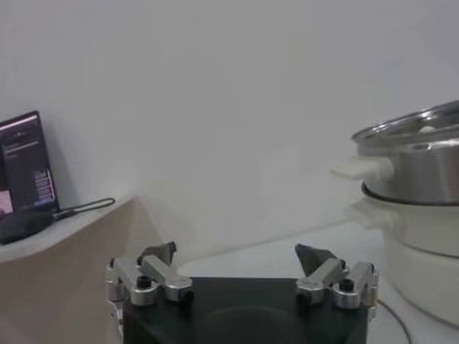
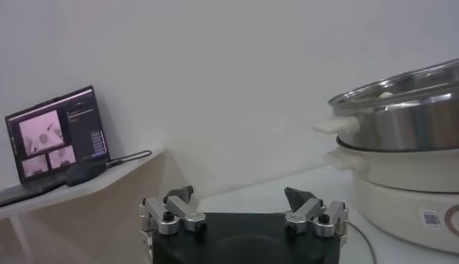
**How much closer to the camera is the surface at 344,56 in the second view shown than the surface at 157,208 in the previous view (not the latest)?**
0.104 m

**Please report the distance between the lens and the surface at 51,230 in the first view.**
around 0.527 m

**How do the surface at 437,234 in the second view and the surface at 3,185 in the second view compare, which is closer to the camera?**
the surface at 437,234 in the second view

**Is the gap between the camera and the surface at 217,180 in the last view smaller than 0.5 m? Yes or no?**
no

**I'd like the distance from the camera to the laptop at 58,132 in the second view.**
around 0.825 m

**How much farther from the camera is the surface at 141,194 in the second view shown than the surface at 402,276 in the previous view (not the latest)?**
0.446 m

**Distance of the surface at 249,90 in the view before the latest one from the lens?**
around 0.710 m

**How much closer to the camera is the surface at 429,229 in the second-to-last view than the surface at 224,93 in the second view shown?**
0.415 m

